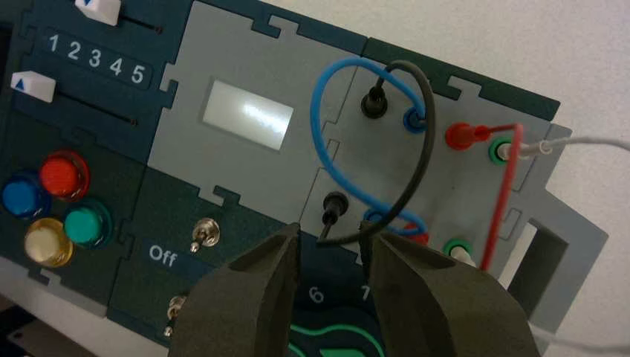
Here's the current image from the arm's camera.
What's nearer the camera in this picture, point <114, 184> or the red lead located at <505, 193>?
the red lead located at <505, 193>
Can you measure the blue lead located at <319, 142> to the red lead located at <505, 193> in mm?
roughly 96 mm
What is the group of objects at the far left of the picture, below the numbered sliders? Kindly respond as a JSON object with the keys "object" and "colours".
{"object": "round push buttons", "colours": ["red", "blue", "green", "yellow"]}
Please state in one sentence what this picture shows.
The picture shows a gripper above a control panel fitted with switches, sliders, buttons and coloured leads.
distance from camera to the blue lead located at <319, 142> in mm?
roughly 168 mm
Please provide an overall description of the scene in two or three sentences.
A panel made of interlocking grey and dark sections lies at an angle on a pale surface, with sliders, coloured buttons and toggle switches on its left side. Blue, black, red and white leads are plugged in or positioned around sockets on the right side. Two dark gripper fingers reach in from the bottom edge.
